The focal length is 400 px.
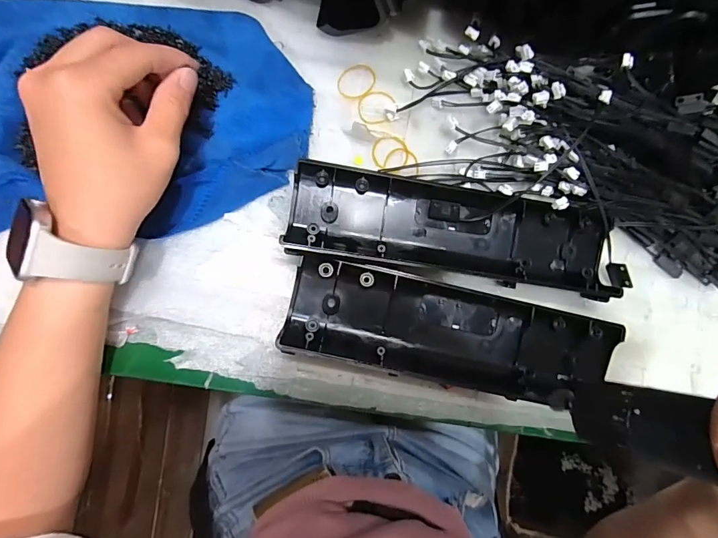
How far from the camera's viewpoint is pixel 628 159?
31.6 centimetres

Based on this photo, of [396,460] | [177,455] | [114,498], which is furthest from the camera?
[177,455]

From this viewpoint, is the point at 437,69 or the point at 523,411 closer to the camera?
the point at 523,411

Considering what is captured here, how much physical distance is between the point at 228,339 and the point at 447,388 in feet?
0.546

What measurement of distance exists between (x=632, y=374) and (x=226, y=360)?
312 mm

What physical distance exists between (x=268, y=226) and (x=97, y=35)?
0.470 ft

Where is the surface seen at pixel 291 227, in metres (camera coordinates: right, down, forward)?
(-0.049, -0.030, 0.303)

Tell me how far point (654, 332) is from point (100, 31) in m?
0.436

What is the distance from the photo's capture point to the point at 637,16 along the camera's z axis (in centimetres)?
29.0

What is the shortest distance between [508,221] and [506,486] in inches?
29.30

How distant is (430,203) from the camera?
1.022ft

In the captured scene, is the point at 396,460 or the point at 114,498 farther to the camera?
the point at 114,498

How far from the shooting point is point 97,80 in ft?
0.695

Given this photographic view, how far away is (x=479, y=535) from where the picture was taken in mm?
419

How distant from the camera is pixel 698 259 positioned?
0.316 meters

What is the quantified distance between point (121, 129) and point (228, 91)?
0.358ft

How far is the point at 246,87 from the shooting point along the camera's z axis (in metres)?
0.313

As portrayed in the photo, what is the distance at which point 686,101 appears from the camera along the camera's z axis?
307 millimetres

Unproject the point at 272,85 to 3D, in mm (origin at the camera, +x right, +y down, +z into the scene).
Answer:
(-65, -139, 313)

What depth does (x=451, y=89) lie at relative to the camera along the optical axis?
1.084 feet

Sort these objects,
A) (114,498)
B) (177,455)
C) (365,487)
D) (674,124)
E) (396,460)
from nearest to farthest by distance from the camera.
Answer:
(674,124), (365,487), (396,460), (114,498), (177,455)

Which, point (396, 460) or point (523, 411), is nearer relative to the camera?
point (523, 411)

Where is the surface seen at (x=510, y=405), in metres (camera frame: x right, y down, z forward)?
(0.116, 0.104, 0.300)
